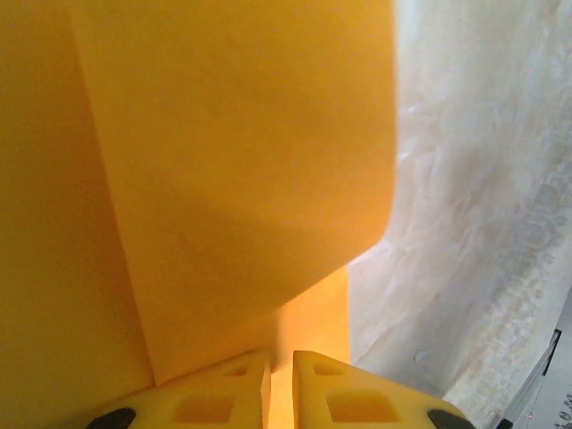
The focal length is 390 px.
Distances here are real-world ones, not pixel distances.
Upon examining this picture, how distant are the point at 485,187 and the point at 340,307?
0.321ft

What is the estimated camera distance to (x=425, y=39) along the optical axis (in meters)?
0.102

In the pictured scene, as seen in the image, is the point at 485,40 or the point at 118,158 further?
the point at 485,40

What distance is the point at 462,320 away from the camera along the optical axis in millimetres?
200

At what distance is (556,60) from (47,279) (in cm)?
22.0

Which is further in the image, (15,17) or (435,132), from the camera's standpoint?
(435,132)

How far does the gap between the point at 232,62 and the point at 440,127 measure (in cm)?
8.1

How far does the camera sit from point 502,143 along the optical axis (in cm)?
16.6

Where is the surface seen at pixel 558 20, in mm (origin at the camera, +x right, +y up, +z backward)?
(115, 82, -169)

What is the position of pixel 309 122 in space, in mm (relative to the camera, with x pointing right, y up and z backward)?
(5, 18, -79)

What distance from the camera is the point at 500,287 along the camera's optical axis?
0.237m

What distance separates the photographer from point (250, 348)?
86mm

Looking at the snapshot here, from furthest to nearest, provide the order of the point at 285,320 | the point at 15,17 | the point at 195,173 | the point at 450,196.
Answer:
the point at 450,196 > the point at 285,320 > the point at 195,173 > the point at 15,17

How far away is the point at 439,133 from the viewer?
12.2 cm

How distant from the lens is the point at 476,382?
0.272m

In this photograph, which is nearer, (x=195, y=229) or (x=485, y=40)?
(x=195, y=229)

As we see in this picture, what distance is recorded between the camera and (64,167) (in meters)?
0.049

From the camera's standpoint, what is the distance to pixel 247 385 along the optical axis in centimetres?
7.1

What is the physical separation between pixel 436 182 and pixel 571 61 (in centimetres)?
13.3

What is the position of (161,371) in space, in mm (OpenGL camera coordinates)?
(-23, -29, -70)

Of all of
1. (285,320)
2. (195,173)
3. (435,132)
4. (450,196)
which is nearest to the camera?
(195,173)

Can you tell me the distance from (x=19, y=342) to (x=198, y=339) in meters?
0.030

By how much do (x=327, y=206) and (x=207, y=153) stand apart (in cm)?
3.6
